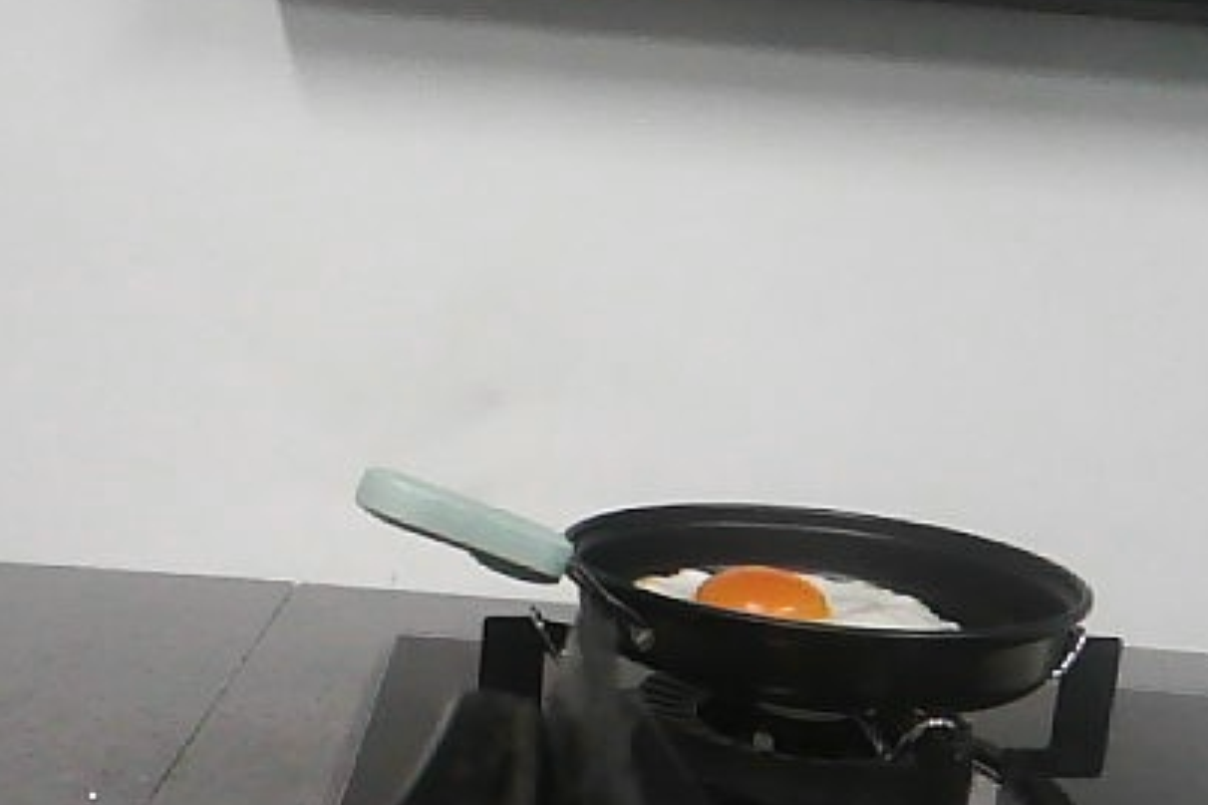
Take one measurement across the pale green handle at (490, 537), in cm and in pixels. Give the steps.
Real size ≈ 6.2 cm
Opposite edges: (360, 485), (566, 567)
Size in pixels = sqrt((566 - 360)^2 + (567 - 485)^2) = 222 px
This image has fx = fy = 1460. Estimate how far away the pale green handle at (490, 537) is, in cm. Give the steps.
Distance from the camera = focal length * real size / size in pixels = 1460 * 6.2 / 222 = 40.8 cm
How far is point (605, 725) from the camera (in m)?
0.116
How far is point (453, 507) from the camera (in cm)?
38.7
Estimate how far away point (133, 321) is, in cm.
73.0
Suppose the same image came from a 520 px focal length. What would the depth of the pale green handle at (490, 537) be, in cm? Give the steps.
Distance from the camera = focal length * real size / size in pixels = 520 * 6.2 / 222 = 14.5 cm
